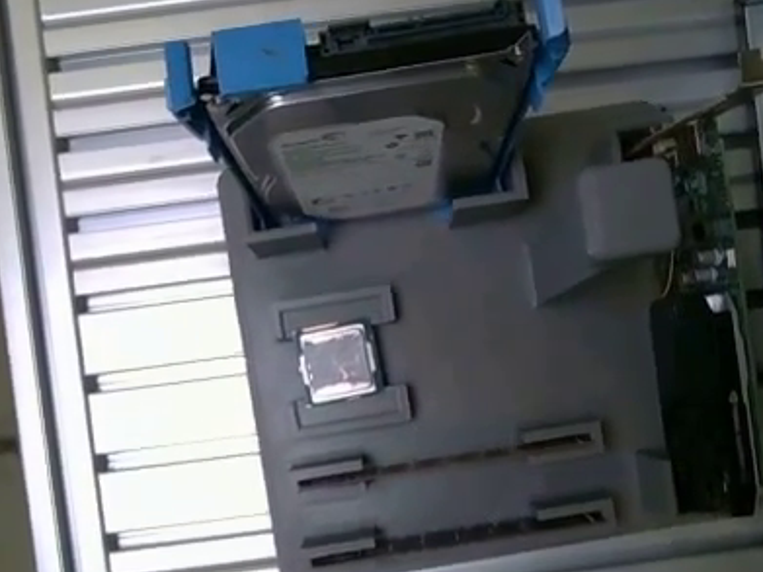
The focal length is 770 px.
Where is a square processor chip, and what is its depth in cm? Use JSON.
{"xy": [336, 352], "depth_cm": 36.0}
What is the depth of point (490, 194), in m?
0.335
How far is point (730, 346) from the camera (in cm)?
29.8
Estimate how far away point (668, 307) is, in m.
0.326
